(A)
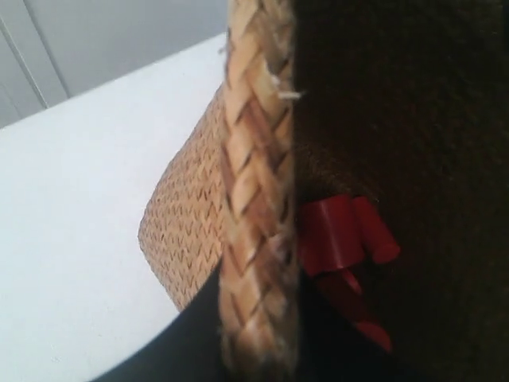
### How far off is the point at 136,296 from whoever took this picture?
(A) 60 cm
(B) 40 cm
(B)

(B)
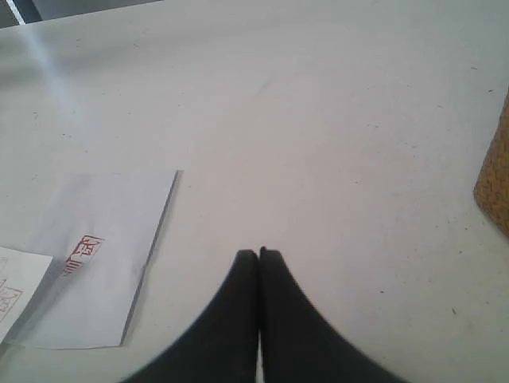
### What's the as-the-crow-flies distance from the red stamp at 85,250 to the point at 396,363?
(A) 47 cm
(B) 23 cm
(B)

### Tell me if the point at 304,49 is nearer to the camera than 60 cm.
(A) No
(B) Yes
(B)

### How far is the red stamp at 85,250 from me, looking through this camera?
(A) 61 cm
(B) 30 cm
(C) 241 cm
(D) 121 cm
(B)

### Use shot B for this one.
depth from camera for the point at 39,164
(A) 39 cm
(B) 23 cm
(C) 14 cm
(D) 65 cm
(A)

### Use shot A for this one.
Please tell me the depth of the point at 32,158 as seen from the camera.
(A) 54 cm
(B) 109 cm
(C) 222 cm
(A)

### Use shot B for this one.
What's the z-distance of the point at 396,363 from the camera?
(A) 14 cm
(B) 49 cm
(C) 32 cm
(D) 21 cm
(D)

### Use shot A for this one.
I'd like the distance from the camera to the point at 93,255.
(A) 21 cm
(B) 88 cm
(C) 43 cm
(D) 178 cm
(C)

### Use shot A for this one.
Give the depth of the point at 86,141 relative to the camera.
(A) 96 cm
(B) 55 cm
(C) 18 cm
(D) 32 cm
(B)

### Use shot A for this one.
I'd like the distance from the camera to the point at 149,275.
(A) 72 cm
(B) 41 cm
(B)

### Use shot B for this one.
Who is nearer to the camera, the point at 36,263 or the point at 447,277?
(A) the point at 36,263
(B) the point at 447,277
(B)

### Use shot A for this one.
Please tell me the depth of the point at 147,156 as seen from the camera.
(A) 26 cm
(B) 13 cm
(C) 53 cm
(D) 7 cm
(C)

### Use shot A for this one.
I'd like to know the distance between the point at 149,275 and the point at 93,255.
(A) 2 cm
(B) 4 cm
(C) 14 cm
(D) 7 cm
(D)

